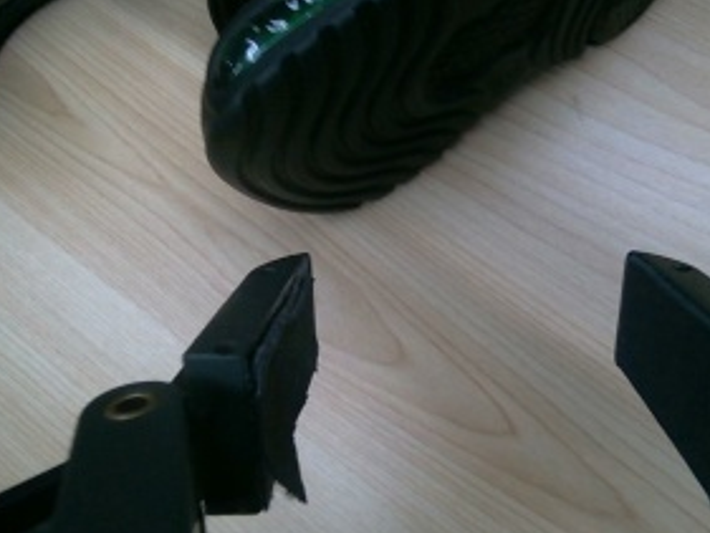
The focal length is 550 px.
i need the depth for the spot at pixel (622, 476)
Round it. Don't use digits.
fifteen centimetres
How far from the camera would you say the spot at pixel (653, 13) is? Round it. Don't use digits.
seventeen centimetres
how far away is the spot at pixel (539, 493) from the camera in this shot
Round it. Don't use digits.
sixteen centimetres
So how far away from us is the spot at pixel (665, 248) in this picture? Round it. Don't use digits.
sixteen centimetres
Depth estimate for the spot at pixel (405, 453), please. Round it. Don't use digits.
seventeen centimetres
